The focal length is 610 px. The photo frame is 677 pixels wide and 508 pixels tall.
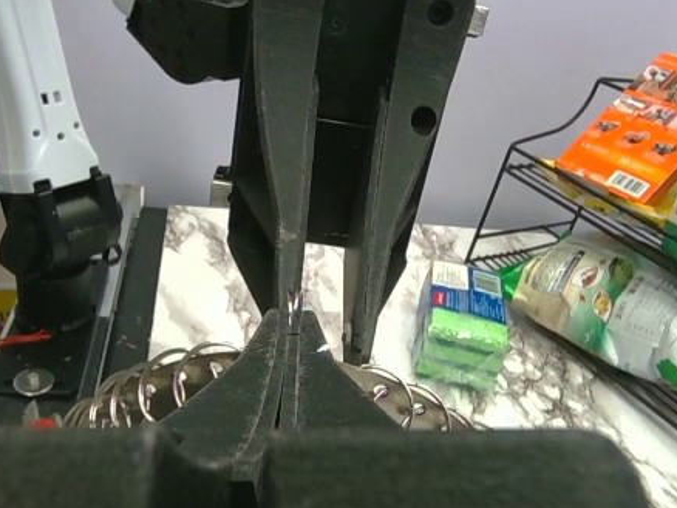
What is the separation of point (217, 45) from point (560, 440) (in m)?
0.289

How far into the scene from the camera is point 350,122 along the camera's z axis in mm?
209

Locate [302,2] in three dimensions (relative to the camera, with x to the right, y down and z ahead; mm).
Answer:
(-11, -75, 178)

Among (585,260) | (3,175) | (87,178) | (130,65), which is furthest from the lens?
(130,65)

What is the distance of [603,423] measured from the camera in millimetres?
574

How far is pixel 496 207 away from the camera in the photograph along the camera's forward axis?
0.908 meters

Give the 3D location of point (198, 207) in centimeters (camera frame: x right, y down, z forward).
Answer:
(-18.4, -6.1, 79.2)

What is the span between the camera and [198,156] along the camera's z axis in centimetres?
79.7

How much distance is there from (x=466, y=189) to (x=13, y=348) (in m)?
0.622

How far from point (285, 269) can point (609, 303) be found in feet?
1.729

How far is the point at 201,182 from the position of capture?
32.19 inches

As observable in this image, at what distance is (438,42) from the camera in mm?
185

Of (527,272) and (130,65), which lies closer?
(527,272)

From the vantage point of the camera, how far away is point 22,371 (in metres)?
0.482

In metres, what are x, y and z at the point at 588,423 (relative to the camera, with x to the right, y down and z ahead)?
(0.231, 0.157, 0.570)

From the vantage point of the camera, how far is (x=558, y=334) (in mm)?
647

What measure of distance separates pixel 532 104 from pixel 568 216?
0.659 feet

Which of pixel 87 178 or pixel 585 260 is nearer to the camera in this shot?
pixel 87 178

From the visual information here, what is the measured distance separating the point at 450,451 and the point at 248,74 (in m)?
0.188

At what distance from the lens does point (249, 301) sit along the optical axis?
635 mm

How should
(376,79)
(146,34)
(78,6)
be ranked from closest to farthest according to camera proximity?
(376,79)
(146,34)
(78,6)

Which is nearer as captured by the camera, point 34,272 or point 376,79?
point 376,79

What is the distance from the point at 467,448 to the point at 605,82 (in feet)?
2.488
